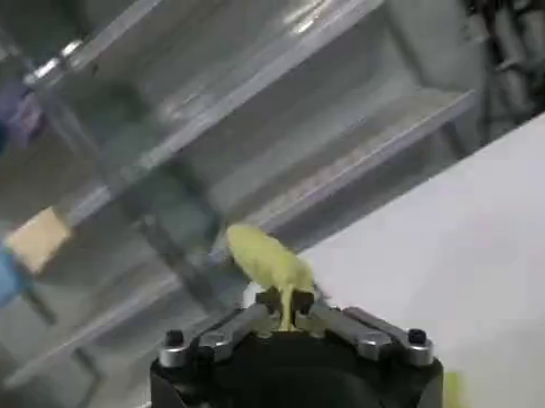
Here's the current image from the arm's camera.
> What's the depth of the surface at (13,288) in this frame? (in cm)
Its depth is about 111.1 cm.
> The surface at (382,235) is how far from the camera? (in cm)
56.0 cm from the camera.
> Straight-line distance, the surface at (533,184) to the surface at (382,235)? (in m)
About 0.199 m.
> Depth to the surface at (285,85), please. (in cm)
Roughly 134.0 cm.
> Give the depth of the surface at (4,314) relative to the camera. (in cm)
Its depth is about 165.9 cm.
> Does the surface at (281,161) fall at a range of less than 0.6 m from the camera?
No.
